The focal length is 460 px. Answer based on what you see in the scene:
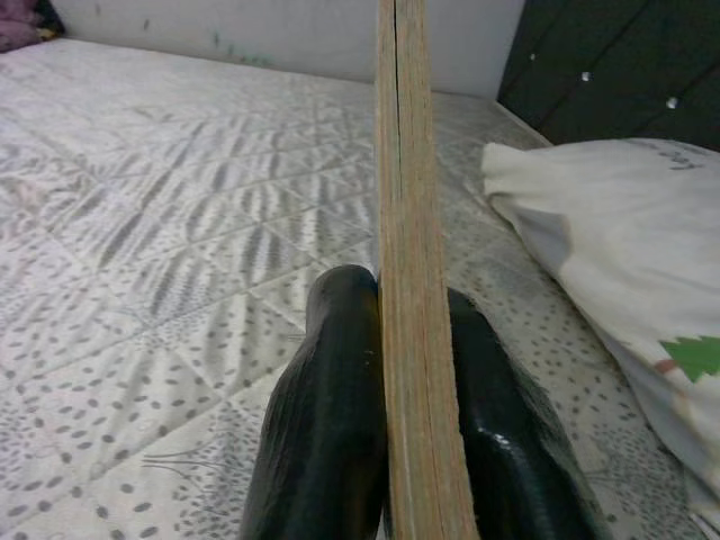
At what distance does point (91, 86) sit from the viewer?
0.935 meters

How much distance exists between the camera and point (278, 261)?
51.0cm

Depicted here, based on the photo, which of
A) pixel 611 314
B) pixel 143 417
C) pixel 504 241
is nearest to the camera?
pixel 143 417

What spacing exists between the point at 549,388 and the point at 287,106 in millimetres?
840

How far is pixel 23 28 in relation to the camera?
111.1cm

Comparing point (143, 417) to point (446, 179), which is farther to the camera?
point (446, 179)

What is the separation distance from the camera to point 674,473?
356 mm

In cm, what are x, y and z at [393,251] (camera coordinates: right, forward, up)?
(0.5, 7.0, 0.2)

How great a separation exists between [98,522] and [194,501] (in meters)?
0.052

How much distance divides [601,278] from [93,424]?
0.443 m

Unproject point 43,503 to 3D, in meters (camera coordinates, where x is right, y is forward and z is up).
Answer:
(-0.186, 0.268, -0.139)

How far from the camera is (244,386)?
358 mm

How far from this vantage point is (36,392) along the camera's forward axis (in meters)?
0.326

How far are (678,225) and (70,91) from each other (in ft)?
3.337

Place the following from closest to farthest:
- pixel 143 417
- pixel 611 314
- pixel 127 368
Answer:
pixel 143 417 < pixel 127 368 < pixel 611 314

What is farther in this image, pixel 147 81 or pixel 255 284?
pixel 147 81

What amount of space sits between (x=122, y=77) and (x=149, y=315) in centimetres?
84.5

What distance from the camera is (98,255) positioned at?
46.7 cm

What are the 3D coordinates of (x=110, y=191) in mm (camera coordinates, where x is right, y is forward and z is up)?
(-321, 585, 95)

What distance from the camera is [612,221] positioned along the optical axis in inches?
18.32

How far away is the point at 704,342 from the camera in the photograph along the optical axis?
0.339m

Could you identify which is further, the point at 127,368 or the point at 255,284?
the point at 255,284

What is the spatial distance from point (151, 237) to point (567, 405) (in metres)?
0.456
